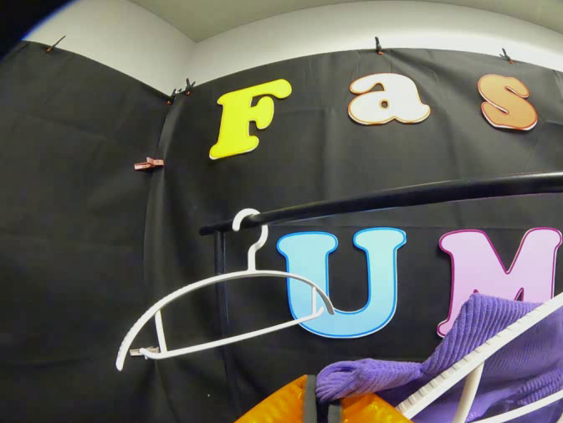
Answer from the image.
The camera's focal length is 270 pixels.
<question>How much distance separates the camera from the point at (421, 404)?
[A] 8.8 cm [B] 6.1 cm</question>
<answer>[A]</answer>
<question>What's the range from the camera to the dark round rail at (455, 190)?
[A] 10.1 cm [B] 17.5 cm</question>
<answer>[B]</answer>
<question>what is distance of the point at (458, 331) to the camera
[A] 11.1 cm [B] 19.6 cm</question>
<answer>[A]</answer>
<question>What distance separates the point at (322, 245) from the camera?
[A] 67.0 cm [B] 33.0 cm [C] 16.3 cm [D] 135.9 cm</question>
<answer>[A]</answer>
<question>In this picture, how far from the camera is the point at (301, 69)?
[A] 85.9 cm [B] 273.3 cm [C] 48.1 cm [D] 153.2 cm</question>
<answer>[A]</answer>
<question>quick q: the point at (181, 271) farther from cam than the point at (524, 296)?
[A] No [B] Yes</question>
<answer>[B]</answer>
